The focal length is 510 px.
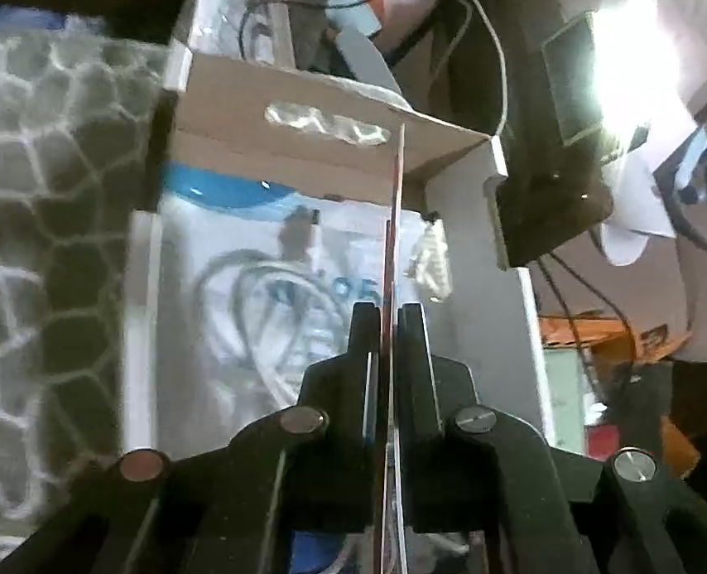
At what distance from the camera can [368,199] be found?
291mm

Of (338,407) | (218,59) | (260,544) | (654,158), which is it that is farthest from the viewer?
(654,158)

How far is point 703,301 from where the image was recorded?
0.916 meters

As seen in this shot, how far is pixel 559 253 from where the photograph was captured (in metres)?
0.677

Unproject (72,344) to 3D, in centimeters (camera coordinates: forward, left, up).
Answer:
(19.4, 11.9, -2.9)

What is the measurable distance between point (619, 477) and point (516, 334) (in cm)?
18.5

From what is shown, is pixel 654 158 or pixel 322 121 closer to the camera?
pixel 322 121

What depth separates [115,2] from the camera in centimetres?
47.9

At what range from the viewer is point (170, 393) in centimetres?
18.2

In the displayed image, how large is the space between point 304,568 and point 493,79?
53.5 cm

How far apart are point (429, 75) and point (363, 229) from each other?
456mm

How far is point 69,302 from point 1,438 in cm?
6.8

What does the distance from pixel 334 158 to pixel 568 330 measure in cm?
29.9

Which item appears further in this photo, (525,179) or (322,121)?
(525,179)

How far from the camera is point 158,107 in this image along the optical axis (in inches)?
7.28

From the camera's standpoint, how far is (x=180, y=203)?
22.5cm

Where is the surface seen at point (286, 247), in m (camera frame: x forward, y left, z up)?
(0.248, 0.032, 0.019)

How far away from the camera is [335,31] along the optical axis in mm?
541

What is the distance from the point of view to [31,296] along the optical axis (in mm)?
189

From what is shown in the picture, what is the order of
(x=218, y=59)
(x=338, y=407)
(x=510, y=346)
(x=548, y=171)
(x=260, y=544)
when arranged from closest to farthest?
(x=260, y=544), (x=338, y=407), (x=218, y=59), (x=510, y=346), (x=548, y=171)

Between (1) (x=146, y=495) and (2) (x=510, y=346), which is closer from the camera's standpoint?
(1) (x=146, y=495)

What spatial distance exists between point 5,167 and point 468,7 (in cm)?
64.3

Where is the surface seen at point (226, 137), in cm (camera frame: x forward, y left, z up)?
(25.0, 6.6, 7.5)
